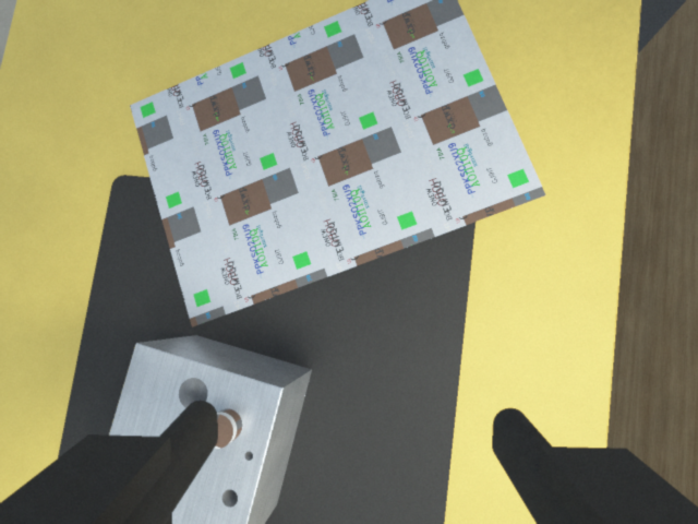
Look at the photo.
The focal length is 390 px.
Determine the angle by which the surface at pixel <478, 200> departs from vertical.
Around 90°.
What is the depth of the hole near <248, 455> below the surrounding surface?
Around 0.007 meters.
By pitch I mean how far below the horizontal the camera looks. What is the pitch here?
Around 79°.
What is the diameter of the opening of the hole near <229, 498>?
Around 0.010 meters.
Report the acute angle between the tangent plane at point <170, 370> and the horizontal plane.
Around 0°.
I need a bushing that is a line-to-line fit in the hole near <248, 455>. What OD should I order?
Around 0.005 meters.
